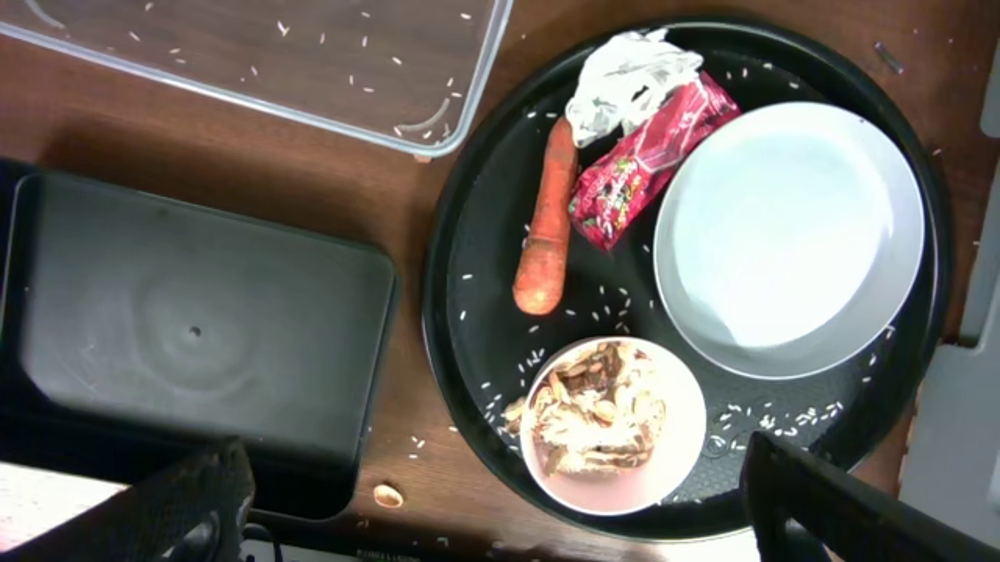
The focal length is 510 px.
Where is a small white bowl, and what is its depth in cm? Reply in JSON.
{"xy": [619, 494], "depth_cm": 34.2}
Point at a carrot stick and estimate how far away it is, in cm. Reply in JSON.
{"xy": [539, 278], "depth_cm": 32.5}
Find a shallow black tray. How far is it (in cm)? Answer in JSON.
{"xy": [199, 317], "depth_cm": 34.7}
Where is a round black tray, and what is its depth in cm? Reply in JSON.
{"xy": [769, 64], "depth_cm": 33.8}
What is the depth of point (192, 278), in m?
0.343
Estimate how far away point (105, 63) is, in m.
0.322
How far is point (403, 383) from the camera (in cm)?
36.2
